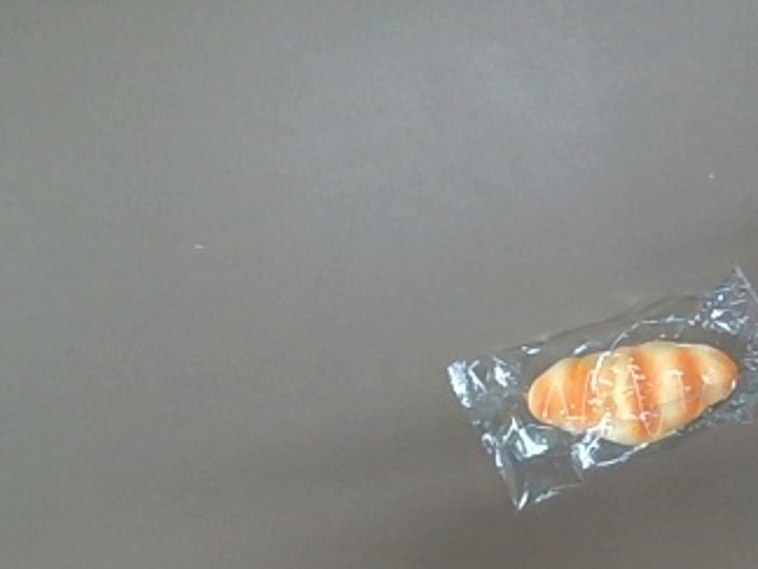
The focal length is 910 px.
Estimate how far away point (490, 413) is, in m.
0.606
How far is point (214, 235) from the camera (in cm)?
59.6
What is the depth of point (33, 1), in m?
0.577
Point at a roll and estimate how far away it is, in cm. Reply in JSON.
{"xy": [632, 385], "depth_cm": 57.9}
